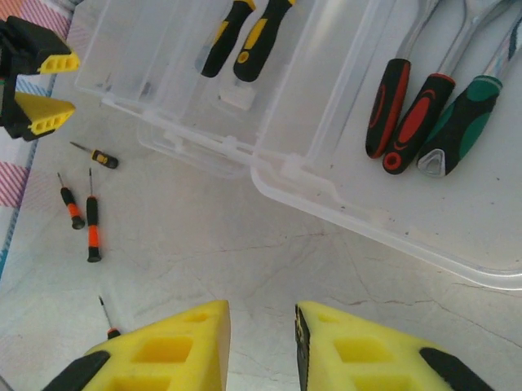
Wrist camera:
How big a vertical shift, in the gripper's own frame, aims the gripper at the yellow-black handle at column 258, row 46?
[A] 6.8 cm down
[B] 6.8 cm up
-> [B] 6.8 cm up
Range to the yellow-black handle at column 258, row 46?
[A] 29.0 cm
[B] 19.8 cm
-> [B] 19.8 cm
